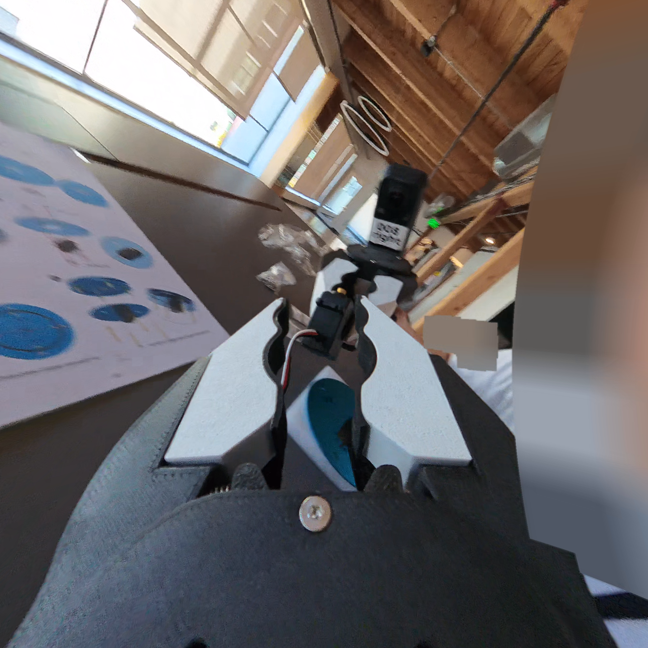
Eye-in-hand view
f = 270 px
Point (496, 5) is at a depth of 2562 mm.
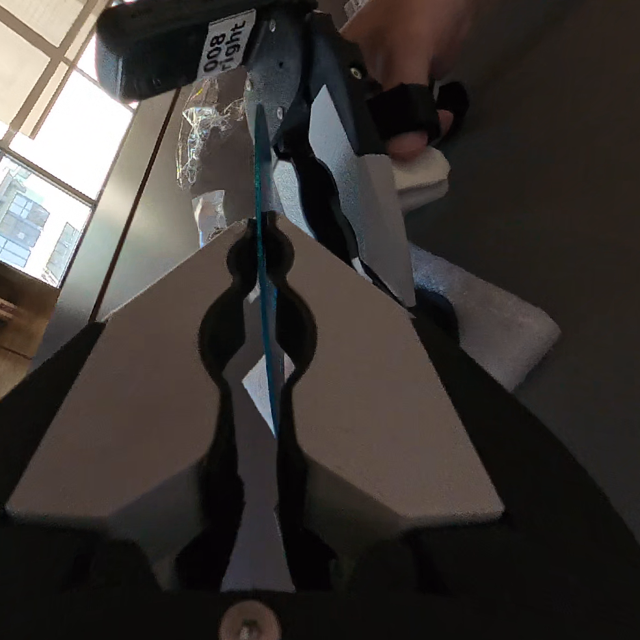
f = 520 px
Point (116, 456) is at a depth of 71 mm.
